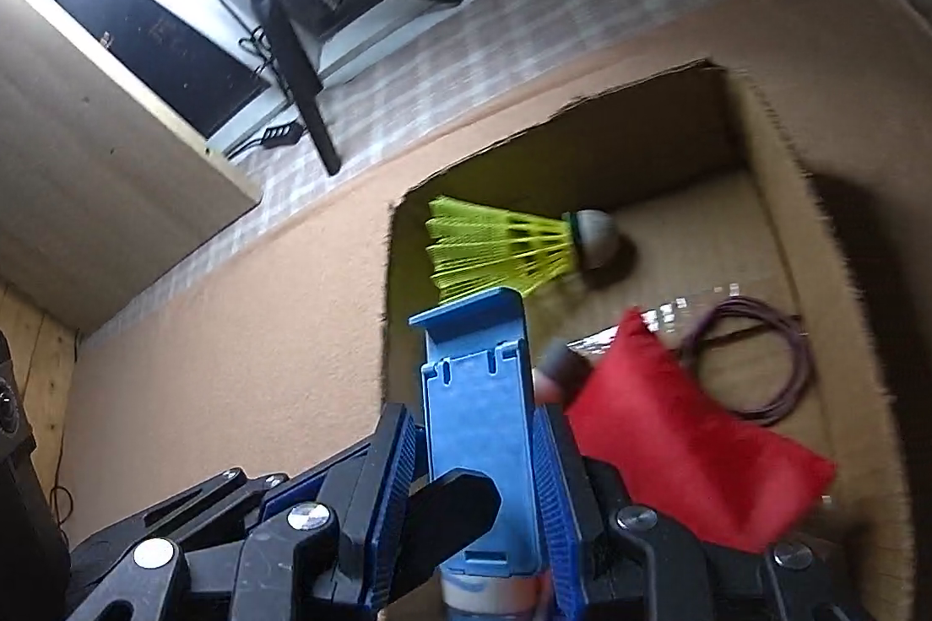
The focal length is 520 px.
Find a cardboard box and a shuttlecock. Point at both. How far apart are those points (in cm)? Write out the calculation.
Cardboard box: at (696, 170), depth ~ 20.9 cm
Shuttlecock: at (479, 245), depth ~ 21.1 cm
Gap across the image ~ 10.1 cm
Depth gap = 21.1 - 20.9 = 0.2 cm
Total distance = sqrt(gap across the image**2 + depth gap**2) = sqrt(10.1**2 + 0.2**2) = 10.1 cm
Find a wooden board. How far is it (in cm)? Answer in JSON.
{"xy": [53, 162], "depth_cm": 42.0}
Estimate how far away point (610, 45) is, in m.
0.28
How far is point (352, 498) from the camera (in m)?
0.08
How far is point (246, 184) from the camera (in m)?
0.46
